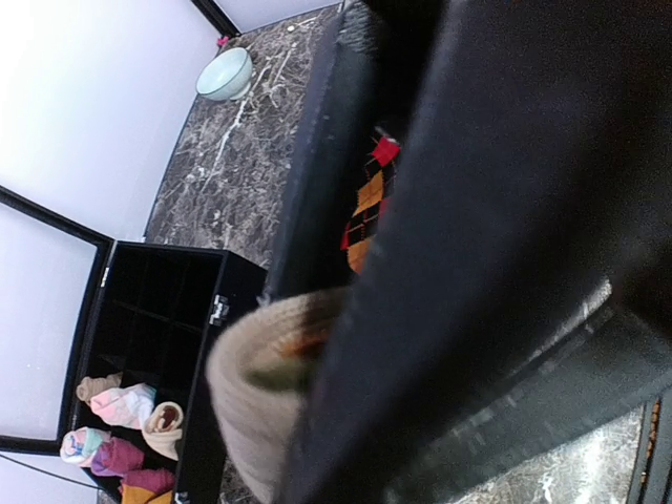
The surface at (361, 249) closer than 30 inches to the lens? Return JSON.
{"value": true}
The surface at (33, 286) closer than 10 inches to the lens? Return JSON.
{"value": false}
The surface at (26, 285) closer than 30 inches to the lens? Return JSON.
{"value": true}
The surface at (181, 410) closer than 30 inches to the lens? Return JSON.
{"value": true}
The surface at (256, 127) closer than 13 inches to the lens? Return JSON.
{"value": false}
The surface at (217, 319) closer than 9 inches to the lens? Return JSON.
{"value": false}
